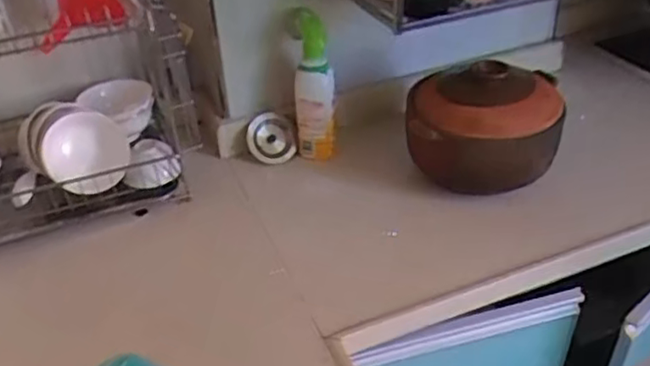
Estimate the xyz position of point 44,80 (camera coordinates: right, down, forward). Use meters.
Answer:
(-0.462, -0.169, 1.041)

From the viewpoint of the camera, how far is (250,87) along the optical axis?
3.509ft

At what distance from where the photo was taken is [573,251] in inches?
34.20

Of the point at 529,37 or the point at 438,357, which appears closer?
the point at 438,357

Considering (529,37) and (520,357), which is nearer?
(520,357)

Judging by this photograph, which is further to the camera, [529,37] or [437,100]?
[529,37]

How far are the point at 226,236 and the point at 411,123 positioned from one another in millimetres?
310

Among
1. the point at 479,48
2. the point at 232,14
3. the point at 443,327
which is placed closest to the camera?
the point at 443,327

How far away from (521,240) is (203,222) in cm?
47.5

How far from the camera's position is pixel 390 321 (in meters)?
0.789

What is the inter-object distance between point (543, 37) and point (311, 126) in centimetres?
49.5

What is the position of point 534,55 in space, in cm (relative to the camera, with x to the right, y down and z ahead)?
(40.7, -24.8, 126.0)

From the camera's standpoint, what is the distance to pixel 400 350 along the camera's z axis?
82.4 centimetres

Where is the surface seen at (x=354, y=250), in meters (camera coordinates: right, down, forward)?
(0.041, 0.094, 0.894)

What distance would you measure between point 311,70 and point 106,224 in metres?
0.387

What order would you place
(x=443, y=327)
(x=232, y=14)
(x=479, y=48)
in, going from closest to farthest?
(x=443, y=327) < (x=232, y=14) < (x=479, y=48)

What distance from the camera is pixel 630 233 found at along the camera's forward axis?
0.903 metres

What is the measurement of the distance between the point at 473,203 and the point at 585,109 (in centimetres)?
24.6

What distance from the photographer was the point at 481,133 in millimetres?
874

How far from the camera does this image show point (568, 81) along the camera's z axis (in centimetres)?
101.4

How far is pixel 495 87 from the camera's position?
978mm

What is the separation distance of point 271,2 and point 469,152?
1.132 ft

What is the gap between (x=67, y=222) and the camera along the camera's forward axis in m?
0.905
